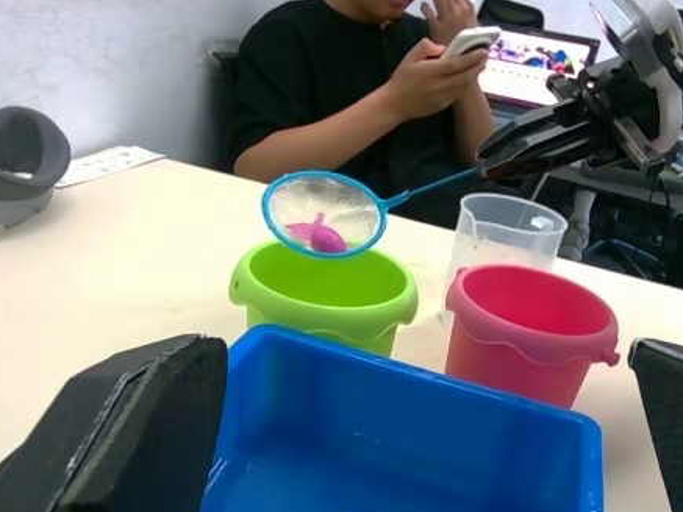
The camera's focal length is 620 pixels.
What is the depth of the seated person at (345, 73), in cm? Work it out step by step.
True size: about 35.7 cm
Opposite edges: (235, 73), (480, 73)
Apparent size = 480 - 235 = 245 px
Depth = focal length * true size / apparent size = 620 * 35.7 / 245 = 90.3 cm
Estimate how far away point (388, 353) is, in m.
0.42
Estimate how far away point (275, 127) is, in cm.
88.6
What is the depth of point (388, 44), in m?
0.96
